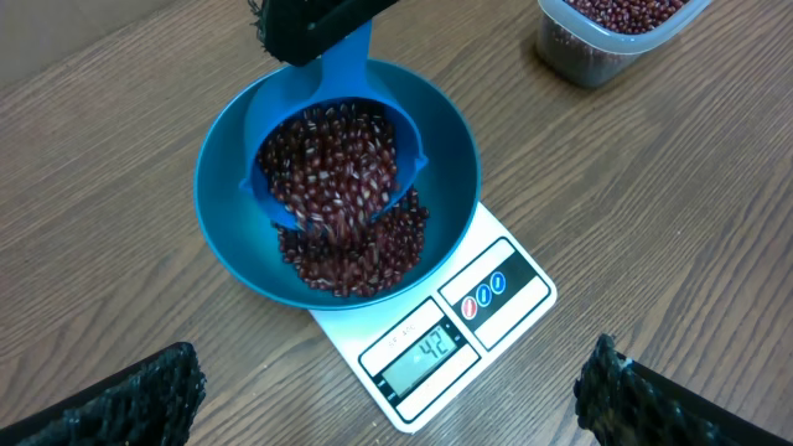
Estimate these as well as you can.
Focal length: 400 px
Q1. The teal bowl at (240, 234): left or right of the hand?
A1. left

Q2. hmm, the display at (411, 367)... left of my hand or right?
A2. right

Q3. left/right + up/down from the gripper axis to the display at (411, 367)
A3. right by 1.0 centimeters / down by 13.5 centimeters

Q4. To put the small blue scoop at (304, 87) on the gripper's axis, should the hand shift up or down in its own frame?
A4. up

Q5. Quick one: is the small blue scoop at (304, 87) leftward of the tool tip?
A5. yep

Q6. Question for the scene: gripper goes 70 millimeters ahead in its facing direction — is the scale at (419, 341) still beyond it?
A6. yep

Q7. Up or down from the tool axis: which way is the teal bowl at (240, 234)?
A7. down

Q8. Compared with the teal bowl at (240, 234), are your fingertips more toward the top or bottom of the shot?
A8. bottom

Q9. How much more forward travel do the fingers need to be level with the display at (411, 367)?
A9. 13.1 centimeters

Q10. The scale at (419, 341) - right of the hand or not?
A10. yep

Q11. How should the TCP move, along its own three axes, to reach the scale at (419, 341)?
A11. right by 1.5 centimeters / down by 12.3 centimeters / forward by 14.3 centimeters

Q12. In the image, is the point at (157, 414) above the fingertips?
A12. nope

